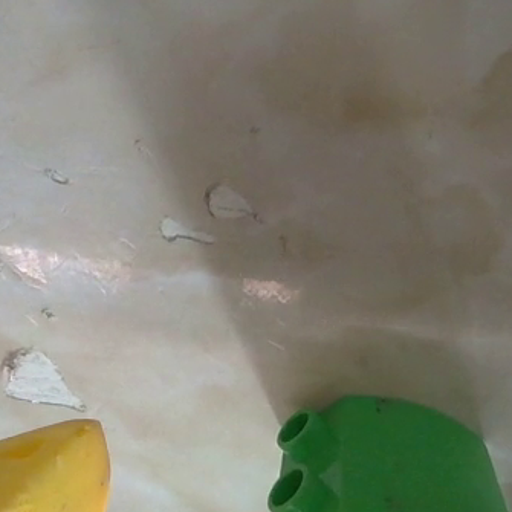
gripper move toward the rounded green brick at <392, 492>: 1.2 cm to the right, 1.0 cm down, 0.0 cm forward.
